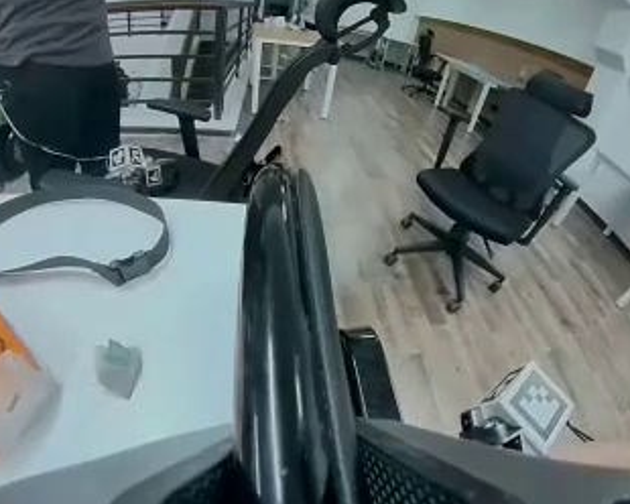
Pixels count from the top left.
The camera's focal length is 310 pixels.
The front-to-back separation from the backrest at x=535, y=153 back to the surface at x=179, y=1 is 0.388 m.
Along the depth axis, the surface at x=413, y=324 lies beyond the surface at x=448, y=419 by 0.309 m.
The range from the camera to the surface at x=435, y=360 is 1.180 m.
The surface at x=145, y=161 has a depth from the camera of 0.835 m.
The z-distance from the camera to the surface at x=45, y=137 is 0.634 m.
